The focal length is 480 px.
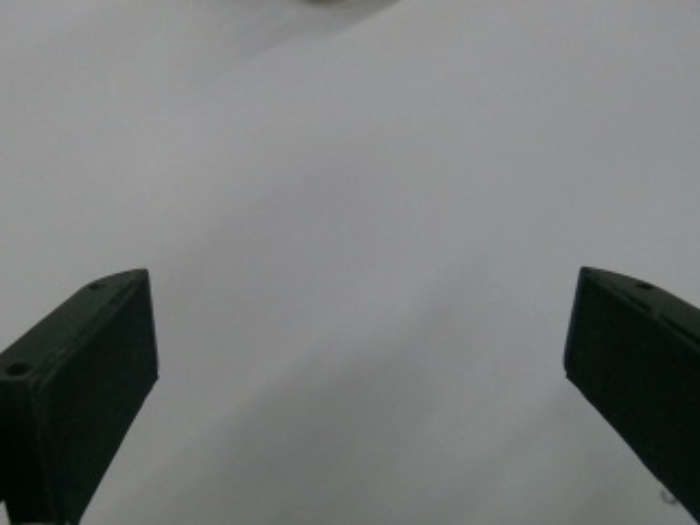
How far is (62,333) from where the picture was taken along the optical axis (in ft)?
0.219

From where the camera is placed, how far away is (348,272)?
160mm

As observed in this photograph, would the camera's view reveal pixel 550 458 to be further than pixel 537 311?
No

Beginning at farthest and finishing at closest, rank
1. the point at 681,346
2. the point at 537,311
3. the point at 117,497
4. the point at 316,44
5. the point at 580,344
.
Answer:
the point at 316,44 > the point at 537,311 > the point at 117,497 > the point at 580,344 > the point at 681,346

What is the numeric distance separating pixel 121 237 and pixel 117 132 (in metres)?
0.059

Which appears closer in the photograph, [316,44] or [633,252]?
[633,252]

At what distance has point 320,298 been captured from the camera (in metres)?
0.155

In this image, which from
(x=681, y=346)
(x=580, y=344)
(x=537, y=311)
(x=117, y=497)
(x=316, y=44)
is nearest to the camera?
(x=681, y=346)

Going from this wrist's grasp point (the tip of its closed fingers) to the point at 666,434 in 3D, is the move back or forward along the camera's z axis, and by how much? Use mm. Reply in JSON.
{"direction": "back", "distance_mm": 34}

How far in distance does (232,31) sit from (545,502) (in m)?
0.235

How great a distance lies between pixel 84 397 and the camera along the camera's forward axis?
0.067 meters

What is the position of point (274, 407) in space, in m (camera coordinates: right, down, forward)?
(-0.022, 0.042, 0.136)

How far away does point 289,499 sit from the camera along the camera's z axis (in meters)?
0.124

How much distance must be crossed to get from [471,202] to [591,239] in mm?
40

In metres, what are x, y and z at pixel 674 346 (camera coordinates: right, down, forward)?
(0.050, 0.013, 0.077)

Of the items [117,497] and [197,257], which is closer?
[117,497]

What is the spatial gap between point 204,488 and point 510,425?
0.279ft

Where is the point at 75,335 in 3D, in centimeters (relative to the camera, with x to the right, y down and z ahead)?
(-4.0, 1.1, 6.6)

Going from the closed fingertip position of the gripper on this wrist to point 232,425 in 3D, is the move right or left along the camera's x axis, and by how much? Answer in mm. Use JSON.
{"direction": "left", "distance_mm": 33}

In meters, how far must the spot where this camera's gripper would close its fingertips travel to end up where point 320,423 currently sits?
0.044

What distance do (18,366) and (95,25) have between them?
0.825ft

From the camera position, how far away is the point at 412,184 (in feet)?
0.584

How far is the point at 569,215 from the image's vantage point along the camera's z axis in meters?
0.169

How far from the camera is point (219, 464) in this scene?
0.129m

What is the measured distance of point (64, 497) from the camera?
0.062 m

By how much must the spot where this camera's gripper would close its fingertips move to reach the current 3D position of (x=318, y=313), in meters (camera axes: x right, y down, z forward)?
(-0.010, 0.009, 0.038)

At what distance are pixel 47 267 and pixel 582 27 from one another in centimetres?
24.8
